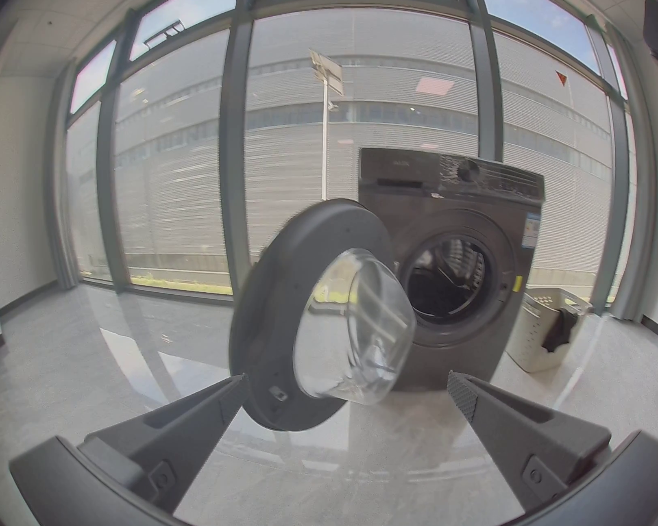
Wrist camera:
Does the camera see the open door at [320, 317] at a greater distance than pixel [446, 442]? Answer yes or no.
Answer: no
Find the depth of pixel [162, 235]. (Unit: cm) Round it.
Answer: 148 centimetres
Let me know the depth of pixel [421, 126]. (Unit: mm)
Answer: 1036 millimetres
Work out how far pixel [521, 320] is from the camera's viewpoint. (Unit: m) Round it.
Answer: 0.75 metres
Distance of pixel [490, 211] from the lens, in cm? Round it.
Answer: 49 centimetres
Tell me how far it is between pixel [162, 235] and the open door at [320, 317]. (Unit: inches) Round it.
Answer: 72 inches
